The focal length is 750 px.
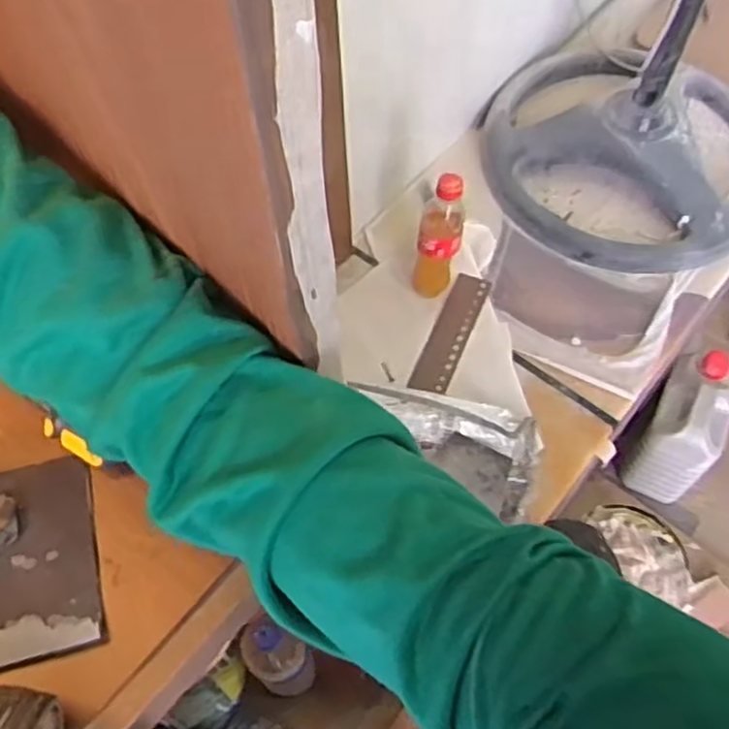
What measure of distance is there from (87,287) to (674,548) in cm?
95.5

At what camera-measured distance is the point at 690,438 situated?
1128 millimetres

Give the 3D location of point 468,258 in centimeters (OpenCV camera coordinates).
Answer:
(13.7, -14.0, 99.0)

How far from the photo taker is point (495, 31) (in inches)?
40.95

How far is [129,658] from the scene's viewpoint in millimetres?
409

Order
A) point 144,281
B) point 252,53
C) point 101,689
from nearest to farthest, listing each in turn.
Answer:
point 252,53
point 144,281
point 101,689

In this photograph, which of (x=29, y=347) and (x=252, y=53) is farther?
(x=29, y=347)

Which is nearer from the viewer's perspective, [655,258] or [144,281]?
[144,281]

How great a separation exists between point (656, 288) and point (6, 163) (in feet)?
2.845

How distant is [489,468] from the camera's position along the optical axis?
0.831m

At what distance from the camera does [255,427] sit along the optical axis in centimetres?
27.3

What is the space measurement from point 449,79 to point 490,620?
92.4 cm

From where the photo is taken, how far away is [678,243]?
1.004 meters

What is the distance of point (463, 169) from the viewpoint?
3.551 ft

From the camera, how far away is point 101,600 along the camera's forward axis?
417 millimetres

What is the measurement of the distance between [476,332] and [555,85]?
496mm

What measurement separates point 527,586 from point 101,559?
278 mm

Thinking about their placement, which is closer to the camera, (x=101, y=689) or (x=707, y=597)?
(x=101, y=689)

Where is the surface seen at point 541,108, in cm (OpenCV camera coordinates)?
(27.0, -39.2, 114.7)

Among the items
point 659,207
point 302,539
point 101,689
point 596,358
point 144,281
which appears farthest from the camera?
point 659,207

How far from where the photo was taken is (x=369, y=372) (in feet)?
3.067

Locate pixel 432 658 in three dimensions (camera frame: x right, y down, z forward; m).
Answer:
(0.022, 0.096, 0.245)
